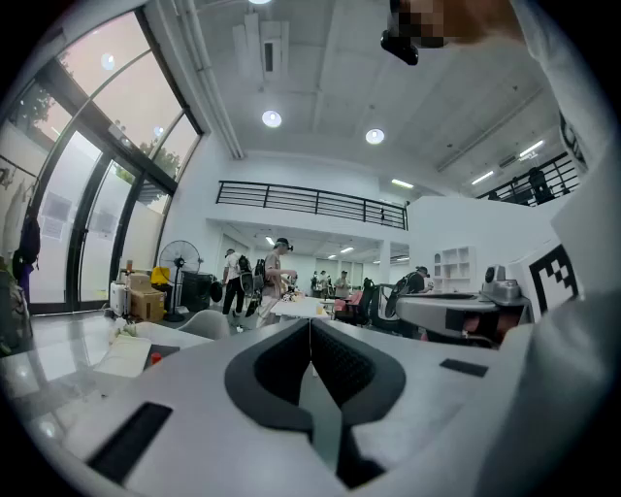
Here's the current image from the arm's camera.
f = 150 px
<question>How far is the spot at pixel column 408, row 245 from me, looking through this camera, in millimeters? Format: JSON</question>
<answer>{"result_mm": 4260}</answer>
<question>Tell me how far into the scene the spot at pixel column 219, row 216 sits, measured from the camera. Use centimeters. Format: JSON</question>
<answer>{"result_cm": 387.3}</answer>
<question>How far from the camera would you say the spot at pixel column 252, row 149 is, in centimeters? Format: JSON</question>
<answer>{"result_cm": 420.2}</answer>
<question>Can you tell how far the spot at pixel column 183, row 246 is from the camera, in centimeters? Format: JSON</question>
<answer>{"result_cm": 255.7}</answer>
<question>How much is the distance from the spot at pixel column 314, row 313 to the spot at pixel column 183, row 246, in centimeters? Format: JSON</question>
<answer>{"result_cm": 300.0}</answer>
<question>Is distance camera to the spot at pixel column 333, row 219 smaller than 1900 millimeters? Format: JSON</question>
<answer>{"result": false}</answer>
